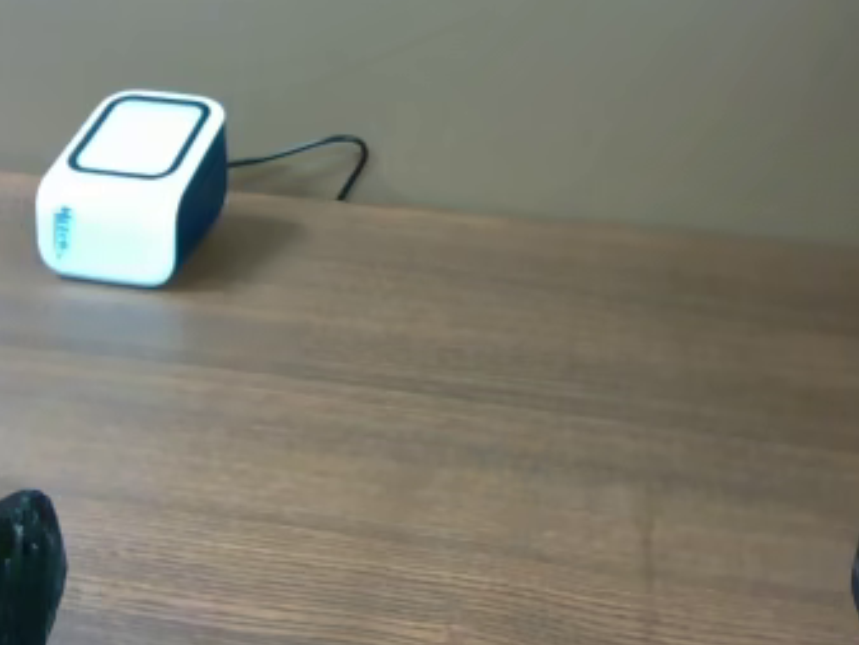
Input: For someone being photographed and looking back at this camera, is the white barcode scanner on their right or left?
Output: right
Input: If you covered the half of the photo that doesn't show the white barcode scanner, which half would stay visible, left or right?
Output: left
